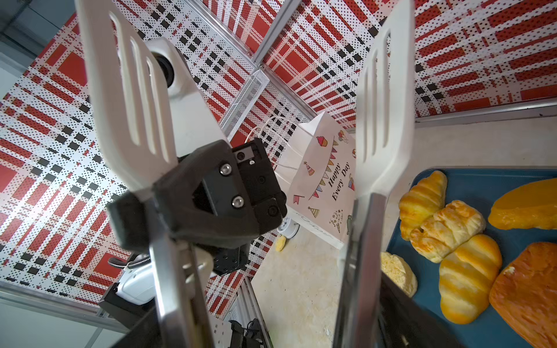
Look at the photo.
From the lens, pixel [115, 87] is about 6.6cm away.
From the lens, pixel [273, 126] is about 85.9cm away.
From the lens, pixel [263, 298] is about 69.5cm away.
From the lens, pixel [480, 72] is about 40.8cm away.
